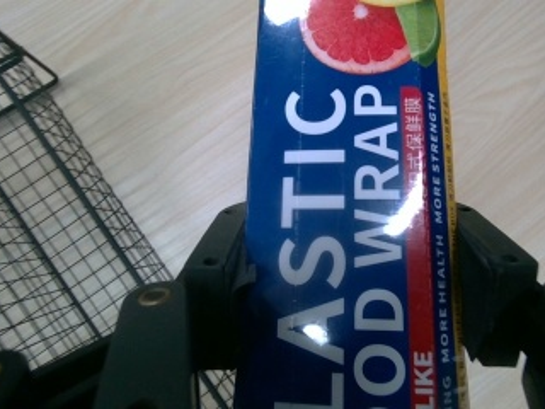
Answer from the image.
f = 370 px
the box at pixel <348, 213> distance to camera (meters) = 0.081
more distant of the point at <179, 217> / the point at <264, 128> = point at <179, 217>
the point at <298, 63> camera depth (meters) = 0.092
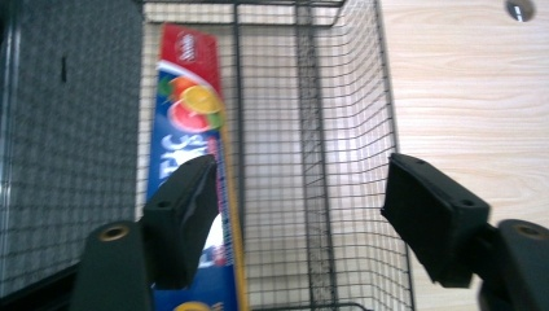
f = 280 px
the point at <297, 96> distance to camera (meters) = 0.364
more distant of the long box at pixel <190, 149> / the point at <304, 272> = point at <304, 272>
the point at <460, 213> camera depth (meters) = 0.066
